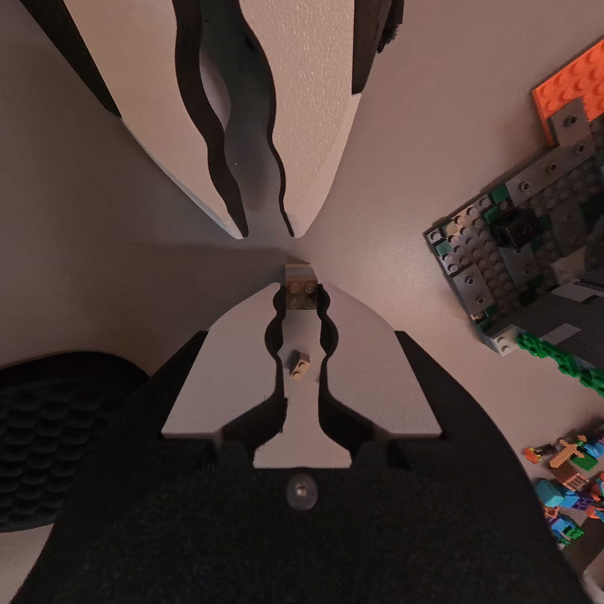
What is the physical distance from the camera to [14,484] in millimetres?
189

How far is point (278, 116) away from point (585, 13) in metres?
0.181

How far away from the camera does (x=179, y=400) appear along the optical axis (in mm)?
70

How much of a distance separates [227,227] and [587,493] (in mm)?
384

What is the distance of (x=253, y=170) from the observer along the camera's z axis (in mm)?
149

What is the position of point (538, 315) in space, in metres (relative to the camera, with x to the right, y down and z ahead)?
(0.148, 0.008, 0.168)

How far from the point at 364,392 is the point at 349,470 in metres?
0.023

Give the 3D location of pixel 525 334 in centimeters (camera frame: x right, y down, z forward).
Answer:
(13.6, 2.0, 16.4)

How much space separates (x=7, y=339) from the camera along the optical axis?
17.4 centimetres

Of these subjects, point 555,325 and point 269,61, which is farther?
point 555,325

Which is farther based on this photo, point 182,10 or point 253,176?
point 253,176

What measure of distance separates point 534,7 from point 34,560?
537 millimetres

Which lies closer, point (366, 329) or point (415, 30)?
point (366, 329)

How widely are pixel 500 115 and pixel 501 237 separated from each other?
6.5 cm

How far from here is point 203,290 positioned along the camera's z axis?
170 millimetres

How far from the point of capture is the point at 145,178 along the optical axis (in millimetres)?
148

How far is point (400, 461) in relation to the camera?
0.198ft

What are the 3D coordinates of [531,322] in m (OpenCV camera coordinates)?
(0.143, 0.013, 0.167)

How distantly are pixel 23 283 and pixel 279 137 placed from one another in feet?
0.609

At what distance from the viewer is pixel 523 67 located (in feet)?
0.459

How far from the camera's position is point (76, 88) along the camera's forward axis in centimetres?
13.3

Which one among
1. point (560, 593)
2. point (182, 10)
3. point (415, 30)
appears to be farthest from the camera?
point (415, 30)

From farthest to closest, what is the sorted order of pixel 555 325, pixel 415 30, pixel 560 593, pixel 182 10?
1. pixel 555 325
2. pixel 415 30
3. pixel 182 10
4. pixel 560 593
